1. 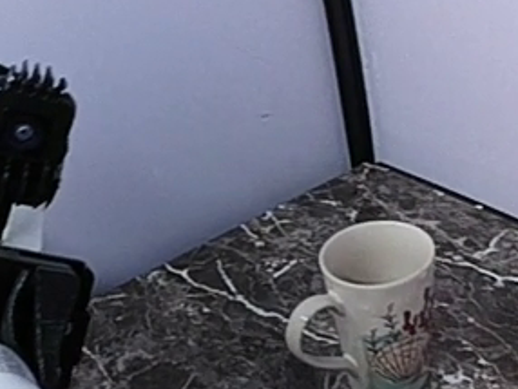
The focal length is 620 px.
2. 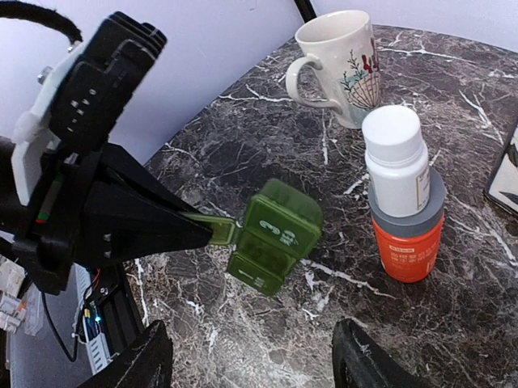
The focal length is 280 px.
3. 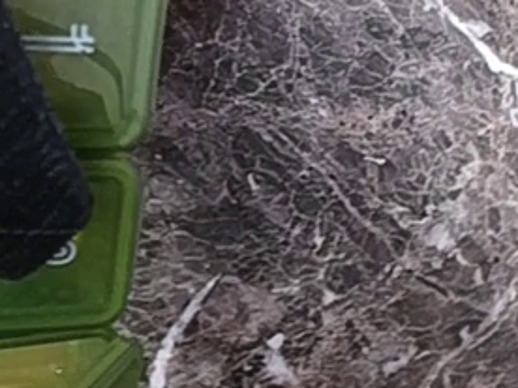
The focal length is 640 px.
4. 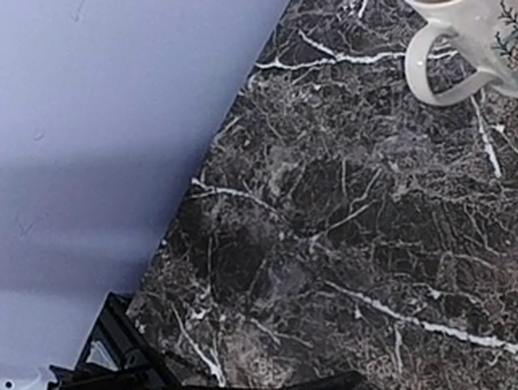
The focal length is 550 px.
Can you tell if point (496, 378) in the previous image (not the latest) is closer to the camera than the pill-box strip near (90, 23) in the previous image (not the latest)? No.
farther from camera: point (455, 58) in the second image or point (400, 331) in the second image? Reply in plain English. It would be point (455, 58) in the second image.
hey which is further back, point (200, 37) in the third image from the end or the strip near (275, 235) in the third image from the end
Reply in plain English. Point (200, 37) in the third image from the end, it's more distant.
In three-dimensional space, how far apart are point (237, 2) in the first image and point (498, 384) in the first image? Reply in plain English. They're about 574 mm apart.
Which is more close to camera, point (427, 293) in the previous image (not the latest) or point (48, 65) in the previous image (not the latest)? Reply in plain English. Going with point (48, 65) in the previous image (not the latest).
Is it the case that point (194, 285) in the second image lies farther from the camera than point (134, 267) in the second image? No.
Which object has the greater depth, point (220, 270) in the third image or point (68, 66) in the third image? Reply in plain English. Point (220, 270) in the third image is further away.
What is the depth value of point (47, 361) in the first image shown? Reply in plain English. Its depth is about 199 mm.
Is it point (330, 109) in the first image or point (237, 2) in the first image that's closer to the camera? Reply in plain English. Point (237, 2) in the first image is nearer.
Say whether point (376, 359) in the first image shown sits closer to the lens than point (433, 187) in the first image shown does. Yes.
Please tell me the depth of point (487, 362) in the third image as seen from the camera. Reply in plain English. It's 243 mm away.
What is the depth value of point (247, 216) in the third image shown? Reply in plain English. Approximately 228 mm.
